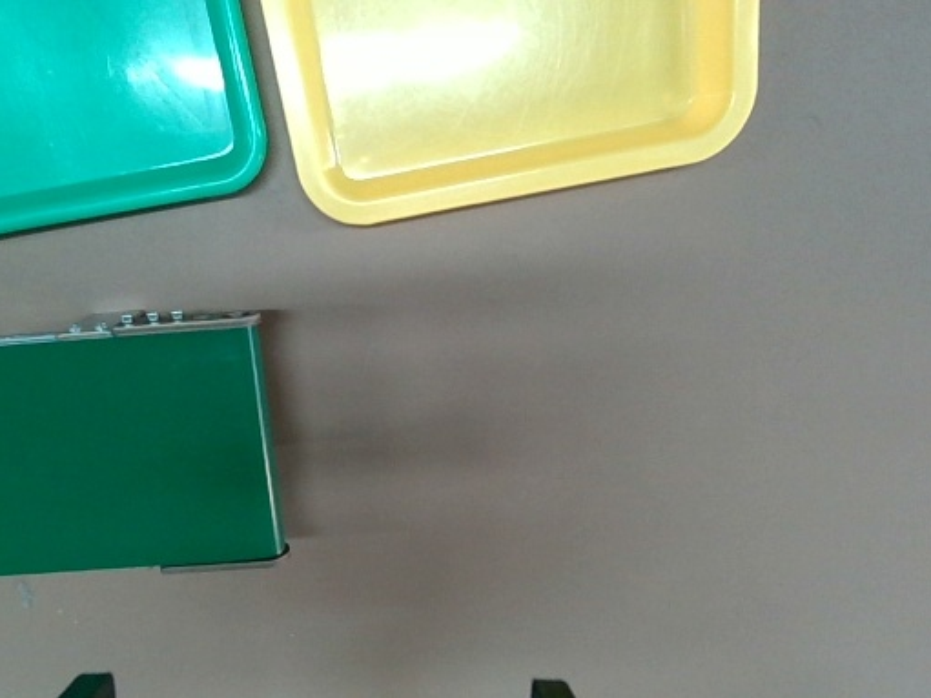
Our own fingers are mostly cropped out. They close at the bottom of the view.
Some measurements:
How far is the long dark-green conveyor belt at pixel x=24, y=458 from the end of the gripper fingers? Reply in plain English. Something like 0.332 m.
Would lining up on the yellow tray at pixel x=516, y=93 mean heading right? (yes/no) yes
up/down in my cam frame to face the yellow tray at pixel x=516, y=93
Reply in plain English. Move up in the image.
